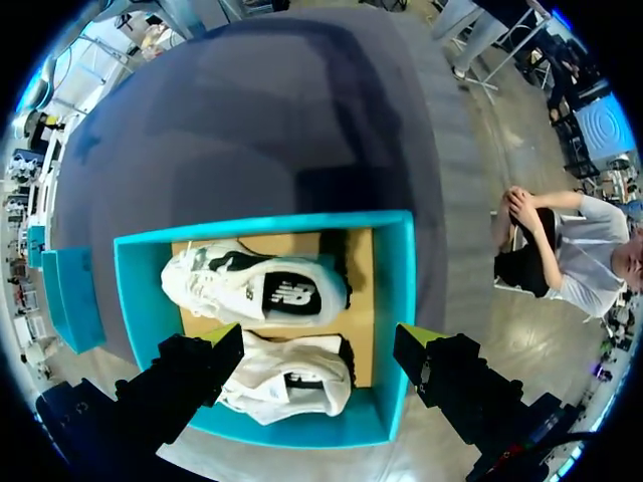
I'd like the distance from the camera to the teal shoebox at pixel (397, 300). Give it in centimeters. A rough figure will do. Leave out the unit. 21
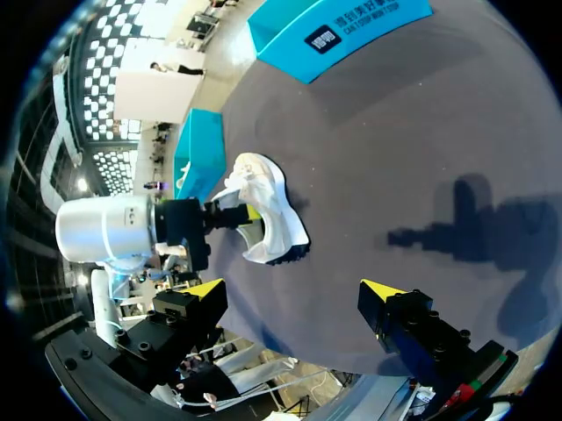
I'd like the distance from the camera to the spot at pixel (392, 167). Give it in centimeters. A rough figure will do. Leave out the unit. 24
